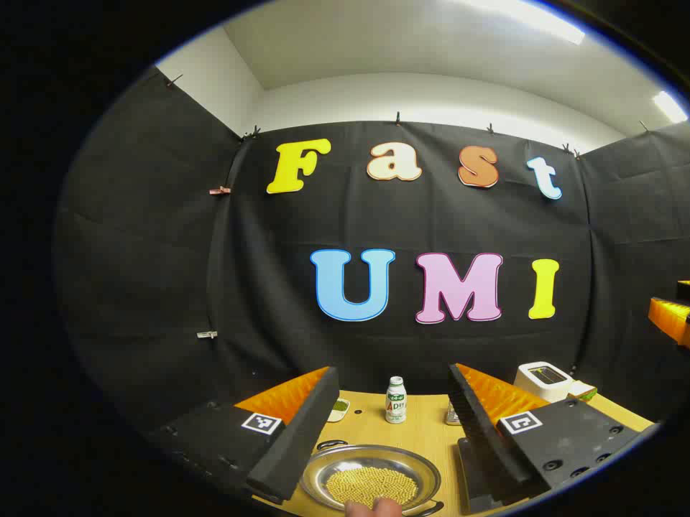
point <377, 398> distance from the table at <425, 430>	0.276 m
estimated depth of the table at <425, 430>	0.462 m
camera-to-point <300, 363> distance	0.881 m
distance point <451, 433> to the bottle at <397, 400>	0.209 m
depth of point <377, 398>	0.716 m
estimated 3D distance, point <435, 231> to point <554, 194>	0.690 m
